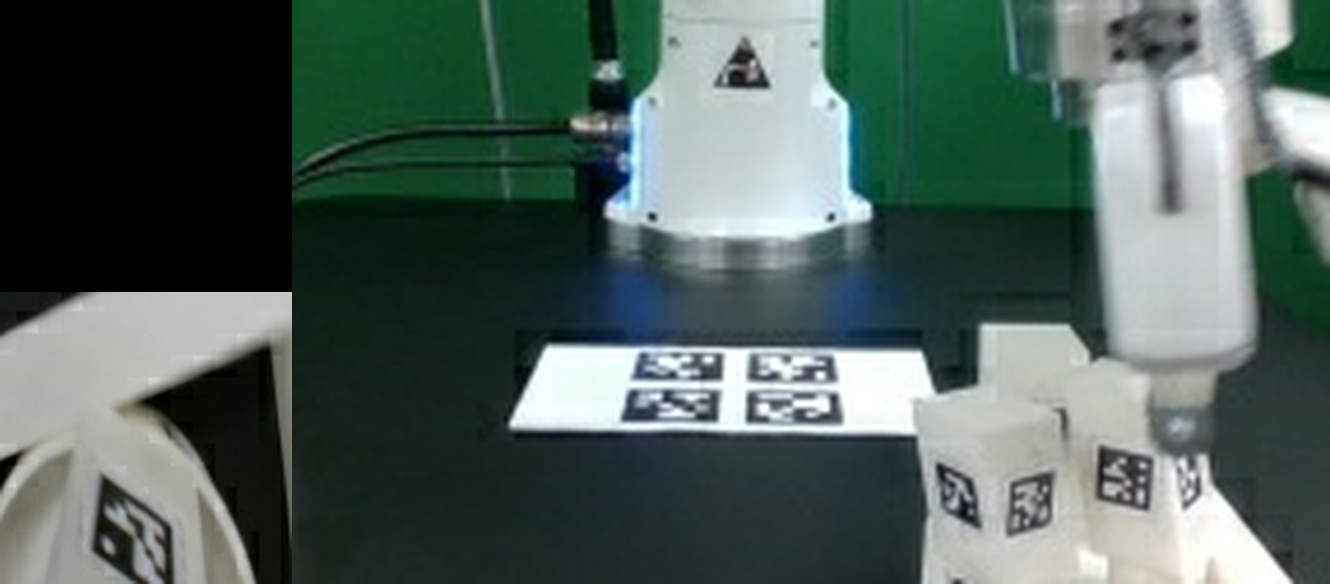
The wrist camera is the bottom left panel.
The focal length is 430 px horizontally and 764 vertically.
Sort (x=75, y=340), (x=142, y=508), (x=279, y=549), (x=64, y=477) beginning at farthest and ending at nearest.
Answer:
(x=279, y=549)
(x=64, y=477)
(x=75, y=340)
(x=142, y=508)

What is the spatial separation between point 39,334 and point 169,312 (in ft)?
0.13

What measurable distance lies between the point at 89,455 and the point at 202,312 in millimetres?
45

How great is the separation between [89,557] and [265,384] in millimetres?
97

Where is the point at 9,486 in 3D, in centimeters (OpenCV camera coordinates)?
(-4.3, 0.9, 13.4)

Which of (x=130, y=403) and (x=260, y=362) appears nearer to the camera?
(x=130, y=403)

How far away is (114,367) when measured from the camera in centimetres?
13.3

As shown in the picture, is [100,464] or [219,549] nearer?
[100,464]

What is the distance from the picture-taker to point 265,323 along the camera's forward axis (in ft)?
0.44

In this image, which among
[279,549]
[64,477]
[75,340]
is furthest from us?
[279,549]

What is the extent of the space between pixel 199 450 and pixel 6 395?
74 millimetres

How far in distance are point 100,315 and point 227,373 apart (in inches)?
2.19

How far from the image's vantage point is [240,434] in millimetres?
168

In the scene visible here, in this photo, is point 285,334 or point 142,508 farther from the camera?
point 285,334

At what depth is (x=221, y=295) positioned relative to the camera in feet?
0.44

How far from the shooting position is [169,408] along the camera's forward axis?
16.5cm

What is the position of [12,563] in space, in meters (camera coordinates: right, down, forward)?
(-0.048, 0.026, 0.153)

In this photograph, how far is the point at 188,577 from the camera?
0.10 meters

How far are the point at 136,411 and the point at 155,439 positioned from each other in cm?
1.2

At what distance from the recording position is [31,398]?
5.16 inches

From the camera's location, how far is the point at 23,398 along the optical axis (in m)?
0.13

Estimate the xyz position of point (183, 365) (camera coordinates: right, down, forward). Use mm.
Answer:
(11, -13, 135)

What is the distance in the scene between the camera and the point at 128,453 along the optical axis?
0.394 ft
